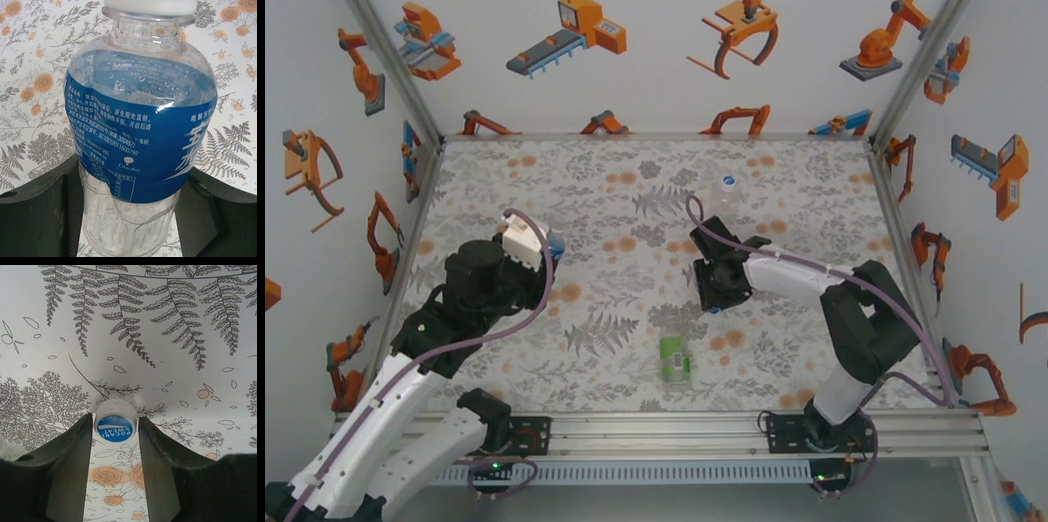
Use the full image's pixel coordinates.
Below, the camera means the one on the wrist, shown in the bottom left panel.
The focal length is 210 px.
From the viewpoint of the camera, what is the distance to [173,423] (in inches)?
6.23

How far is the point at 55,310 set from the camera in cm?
11.7

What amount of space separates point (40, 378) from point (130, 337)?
67 millimetres

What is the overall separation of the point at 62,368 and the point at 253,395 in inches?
5.04

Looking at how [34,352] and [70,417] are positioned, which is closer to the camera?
[34,352]

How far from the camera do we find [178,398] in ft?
0.480

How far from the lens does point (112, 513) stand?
9.03 inches

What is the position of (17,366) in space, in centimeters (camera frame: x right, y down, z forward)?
(-7.5, -1.8, 13.7)

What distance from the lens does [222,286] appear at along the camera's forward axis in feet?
0.359

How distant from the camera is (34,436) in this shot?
17.1cm

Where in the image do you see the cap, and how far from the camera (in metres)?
(114, 421), 0.141 metres

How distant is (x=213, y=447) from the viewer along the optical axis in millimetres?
170

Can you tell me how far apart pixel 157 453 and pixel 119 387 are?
6.9cm

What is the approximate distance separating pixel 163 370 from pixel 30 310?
0.288 ft

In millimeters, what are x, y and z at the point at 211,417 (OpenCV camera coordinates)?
(60, 18, 154)

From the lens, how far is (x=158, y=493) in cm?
7.6
